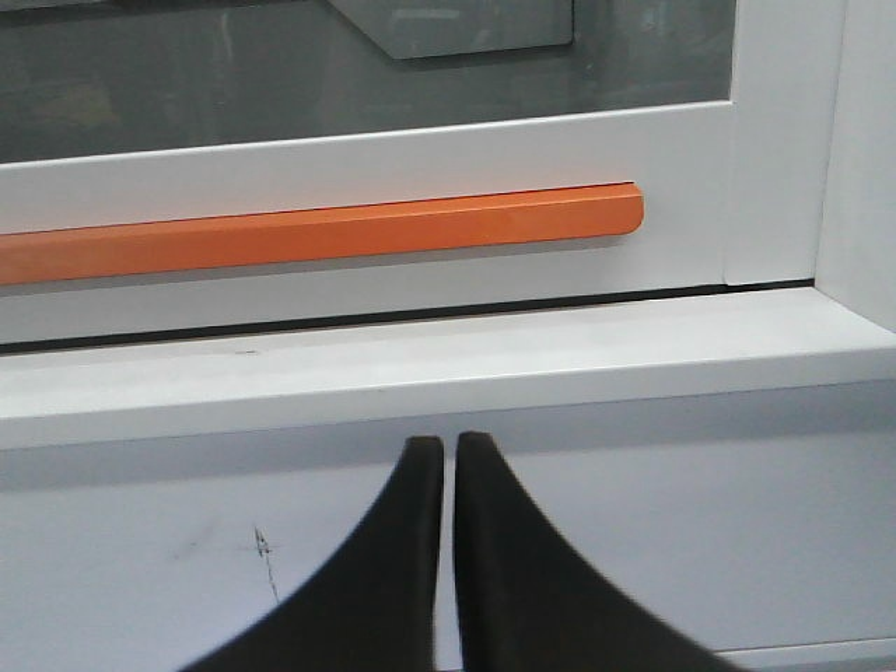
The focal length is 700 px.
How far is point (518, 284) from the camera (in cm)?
39.1
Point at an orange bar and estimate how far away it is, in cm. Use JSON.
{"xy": [611, 209], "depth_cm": 37.0}
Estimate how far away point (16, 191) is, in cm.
40.0
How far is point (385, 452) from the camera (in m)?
0.400
